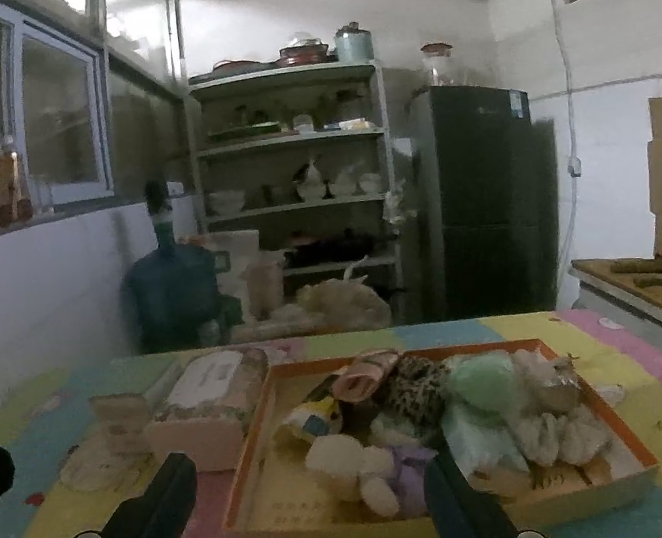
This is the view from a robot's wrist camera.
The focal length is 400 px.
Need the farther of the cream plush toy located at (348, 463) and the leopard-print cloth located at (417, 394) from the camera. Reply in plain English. Of the cream plush toy located at (348, 463) and the leopard-print cloth located at (417, 394), the one with the larger depth is the leopard-print cloth.
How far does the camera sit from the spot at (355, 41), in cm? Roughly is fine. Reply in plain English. From the viewpoint of this photo, the spot at (355, 41) is 186 cm away.
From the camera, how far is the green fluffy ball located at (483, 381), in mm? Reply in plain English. Relative to the camera, the green fluffy ball located at (483, 381) sits at a depth of 265 mm.
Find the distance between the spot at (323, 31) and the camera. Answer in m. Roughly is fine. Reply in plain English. In camera coordinates, the spot at (323, 31) has a depth of 2.16 m.
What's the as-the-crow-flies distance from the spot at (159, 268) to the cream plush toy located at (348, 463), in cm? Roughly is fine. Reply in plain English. Going straight from the spot at (159, 268) to the cream plush toy located at (348, 463) covers 95 cm.
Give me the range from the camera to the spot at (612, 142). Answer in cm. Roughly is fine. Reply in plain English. From the lens, the spot at (612, 142) is about 143 cm away.
